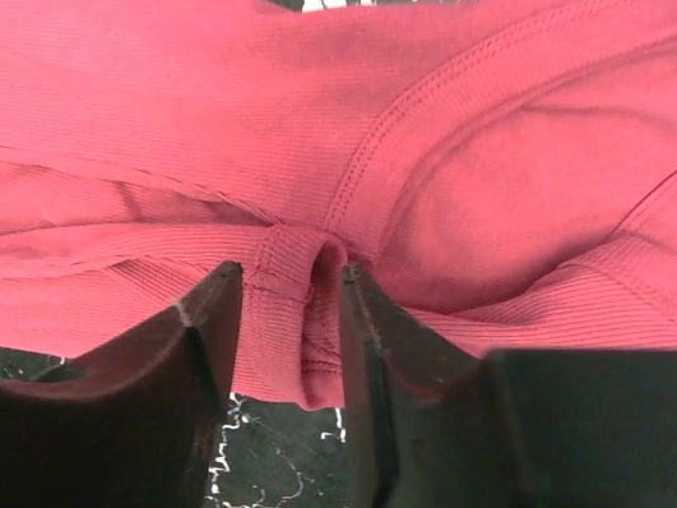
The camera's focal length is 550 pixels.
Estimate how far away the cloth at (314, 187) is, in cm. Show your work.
Actual size ≈ 13.3 cm
Edge pixels: (312, 407), (316, 13)
Size in pixels = √((316 − 312)² + (407 − 13)²) = 394 px
Distance = focal length × actual size / size in pixels = 550 × 13.3 / 394 = 18.6 cm
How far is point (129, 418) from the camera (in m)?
0.08
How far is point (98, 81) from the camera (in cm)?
19.5
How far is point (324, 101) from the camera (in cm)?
17.7
